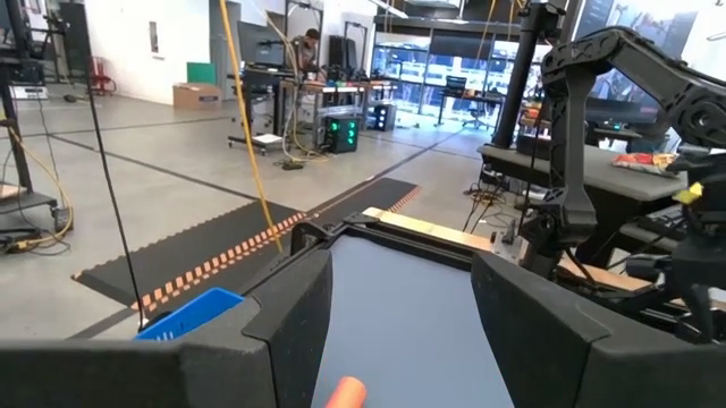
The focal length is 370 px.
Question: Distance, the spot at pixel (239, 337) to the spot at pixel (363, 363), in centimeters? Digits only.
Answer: 40.9

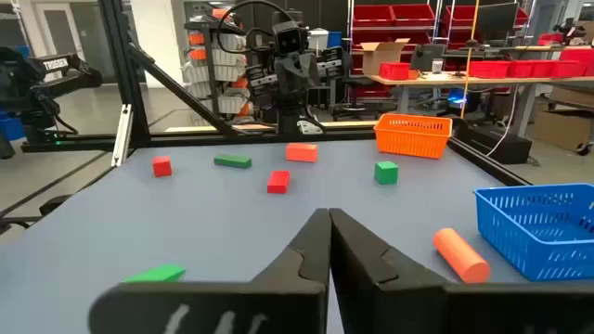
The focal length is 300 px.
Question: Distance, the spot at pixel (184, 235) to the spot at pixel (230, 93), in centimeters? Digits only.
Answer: 269.6

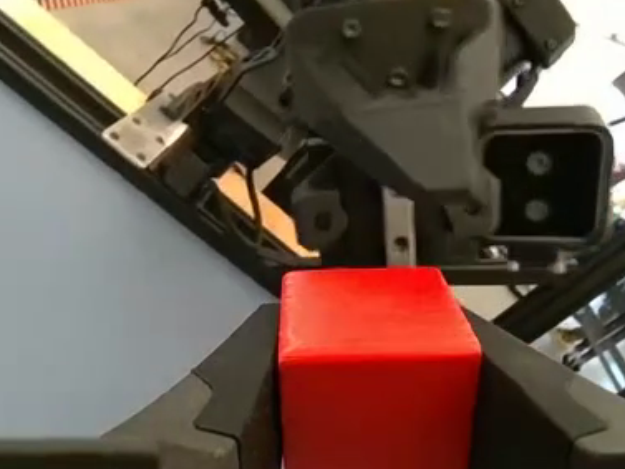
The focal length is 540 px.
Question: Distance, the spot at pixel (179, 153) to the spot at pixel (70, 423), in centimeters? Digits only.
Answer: 29.3

